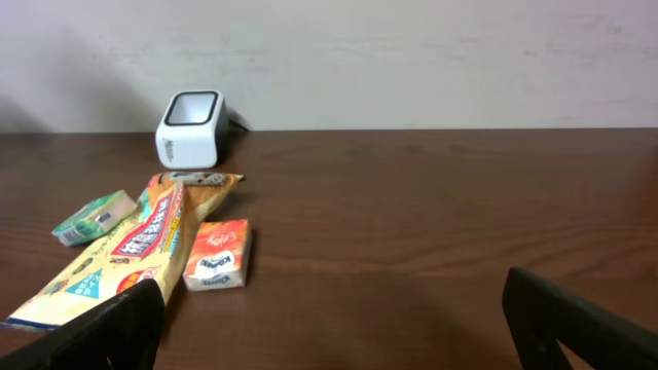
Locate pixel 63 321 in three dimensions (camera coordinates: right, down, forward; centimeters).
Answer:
(-20.6, 10.8, 25.9)

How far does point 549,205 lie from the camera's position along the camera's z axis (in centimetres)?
39.1

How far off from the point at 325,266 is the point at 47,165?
1.647 feet

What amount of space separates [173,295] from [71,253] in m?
0.14

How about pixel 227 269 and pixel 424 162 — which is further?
pixel 424 162

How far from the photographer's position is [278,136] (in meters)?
0.59

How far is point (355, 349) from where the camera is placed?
24.8 centimetres

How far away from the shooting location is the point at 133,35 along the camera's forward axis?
0.55m

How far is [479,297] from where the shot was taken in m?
0.28

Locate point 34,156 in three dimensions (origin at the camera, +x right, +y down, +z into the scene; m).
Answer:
(-0.495, -0.046, 0.561)

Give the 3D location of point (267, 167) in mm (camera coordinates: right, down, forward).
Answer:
(-87, -25, 498)

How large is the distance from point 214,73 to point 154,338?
1.823 feet

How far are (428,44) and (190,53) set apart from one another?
391mm

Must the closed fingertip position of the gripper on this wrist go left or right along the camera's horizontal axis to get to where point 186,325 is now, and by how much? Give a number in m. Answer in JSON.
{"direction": "left", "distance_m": 0.114}

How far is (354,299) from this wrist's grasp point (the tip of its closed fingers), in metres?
0.20

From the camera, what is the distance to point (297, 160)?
51.4 centimetres

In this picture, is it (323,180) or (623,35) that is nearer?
(323,180)

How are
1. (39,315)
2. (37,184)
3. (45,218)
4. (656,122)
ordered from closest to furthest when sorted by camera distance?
1. (39,315)
2. (45,218)
3. (37,184)
4. (656,122)

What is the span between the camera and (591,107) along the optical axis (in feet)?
1.84

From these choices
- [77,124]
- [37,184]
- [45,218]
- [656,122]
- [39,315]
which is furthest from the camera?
[77,124]

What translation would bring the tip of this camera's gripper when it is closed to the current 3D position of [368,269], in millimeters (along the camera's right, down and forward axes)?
(41, 47, 221)

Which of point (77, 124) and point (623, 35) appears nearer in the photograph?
point (623, 35)

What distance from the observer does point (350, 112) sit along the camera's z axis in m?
0.59

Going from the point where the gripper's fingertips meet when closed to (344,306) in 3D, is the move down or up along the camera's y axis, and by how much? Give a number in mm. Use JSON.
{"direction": "down", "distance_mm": 69}

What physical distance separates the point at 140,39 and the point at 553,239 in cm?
65.5

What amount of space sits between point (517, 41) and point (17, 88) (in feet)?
2.87

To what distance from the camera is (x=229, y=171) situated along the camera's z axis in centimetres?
49.2
